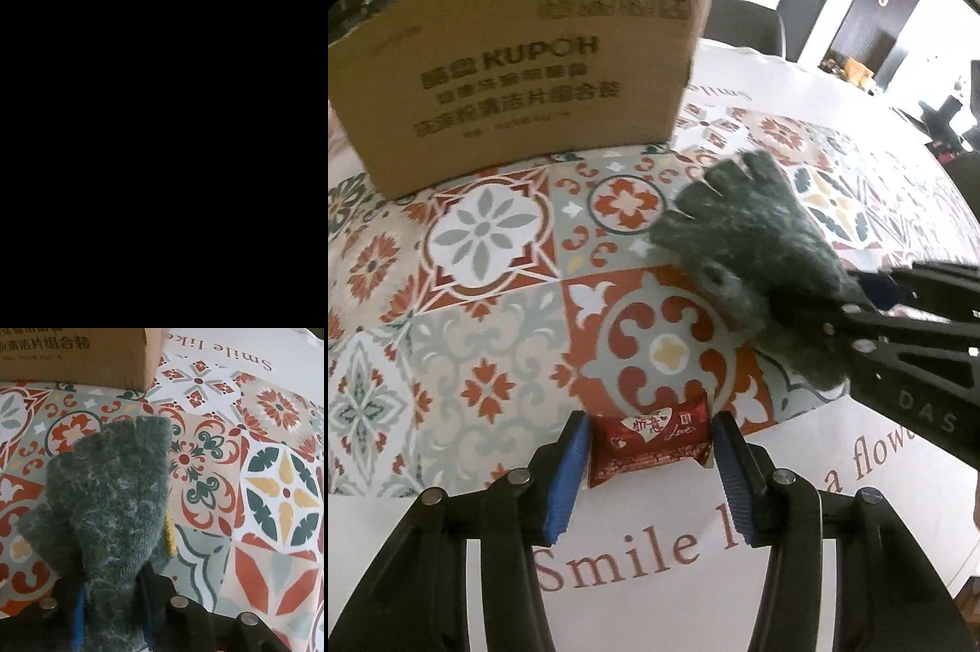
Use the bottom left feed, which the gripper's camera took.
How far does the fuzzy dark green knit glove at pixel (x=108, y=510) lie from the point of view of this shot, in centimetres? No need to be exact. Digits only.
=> 10
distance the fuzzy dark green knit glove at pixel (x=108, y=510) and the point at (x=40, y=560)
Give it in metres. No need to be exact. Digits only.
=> 0.08
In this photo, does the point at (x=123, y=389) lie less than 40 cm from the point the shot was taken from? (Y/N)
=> Y
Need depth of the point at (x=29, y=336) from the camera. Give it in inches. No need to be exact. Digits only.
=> 6
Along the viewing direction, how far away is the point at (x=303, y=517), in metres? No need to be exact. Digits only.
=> 0.17
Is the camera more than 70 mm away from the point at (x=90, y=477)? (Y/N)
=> Y
